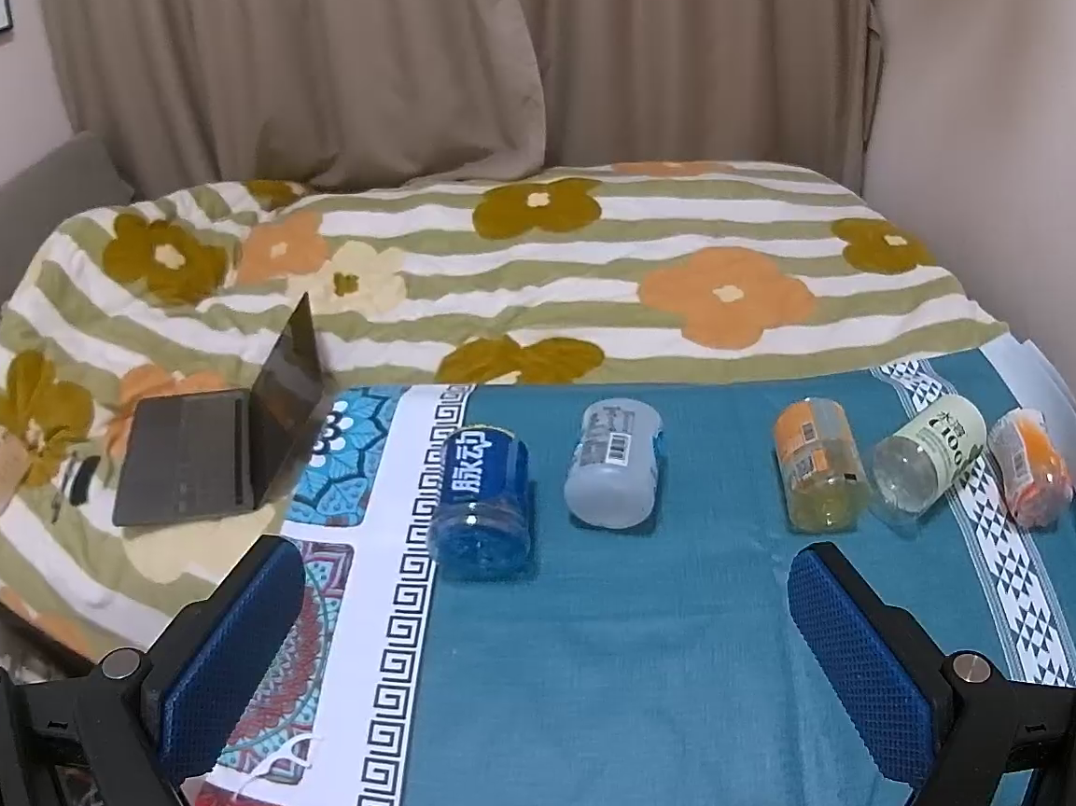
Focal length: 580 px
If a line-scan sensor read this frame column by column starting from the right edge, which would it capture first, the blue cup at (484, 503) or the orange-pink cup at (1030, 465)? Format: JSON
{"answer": "the orange-pink cup"}

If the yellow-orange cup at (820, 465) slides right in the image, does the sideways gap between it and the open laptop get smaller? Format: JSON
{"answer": "no"}

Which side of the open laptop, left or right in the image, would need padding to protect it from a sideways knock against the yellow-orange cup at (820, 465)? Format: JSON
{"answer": "right"}

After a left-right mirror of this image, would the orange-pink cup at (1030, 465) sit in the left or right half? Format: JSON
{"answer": "left"}

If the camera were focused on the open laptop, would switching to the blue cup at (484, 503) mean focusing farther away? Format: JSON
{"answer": "no"}

